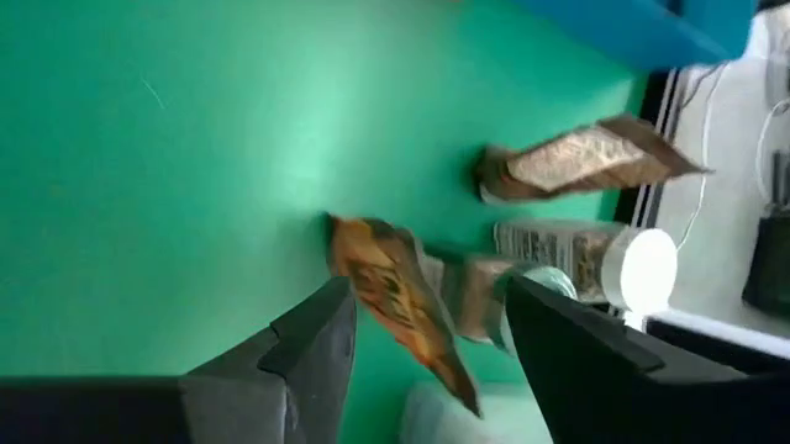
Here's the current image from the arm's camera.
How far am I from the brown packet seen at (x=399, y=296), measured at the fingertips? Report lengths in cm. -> Around 6.1 cm to the brown packet seen at (x=399, y=296).
